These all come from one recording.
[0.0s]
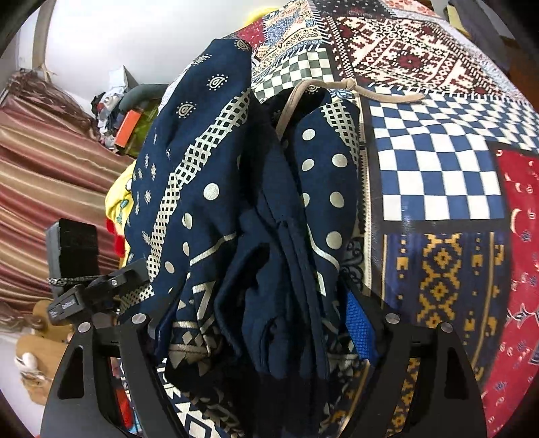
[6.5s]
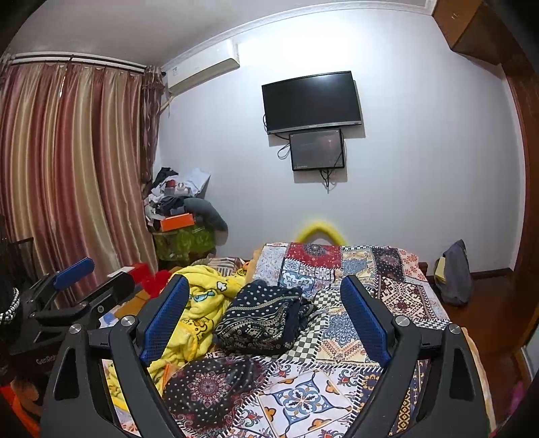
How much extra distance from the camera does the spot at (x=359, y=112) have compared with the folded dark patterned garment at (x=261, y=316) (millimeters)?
712 mm.
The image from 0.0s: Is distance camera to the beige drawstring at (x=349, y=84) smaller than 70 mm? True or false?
False.
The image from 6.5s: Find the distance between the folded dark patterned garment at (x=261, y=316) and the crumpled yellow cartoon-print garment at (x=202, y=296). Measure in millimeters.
230 mm.
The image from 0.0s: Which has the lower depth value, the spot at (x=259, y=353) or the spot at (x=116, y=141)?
The spot at (x=259, y=353).
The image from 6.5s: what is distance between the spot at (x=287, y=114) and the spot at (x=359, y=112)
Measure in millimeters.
540 mm.
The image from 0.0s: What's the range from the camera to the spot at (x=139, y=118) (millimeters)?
1127 mm.
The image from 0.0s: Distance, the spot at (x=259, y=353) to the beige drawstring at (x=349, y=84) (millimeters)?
192 mm.
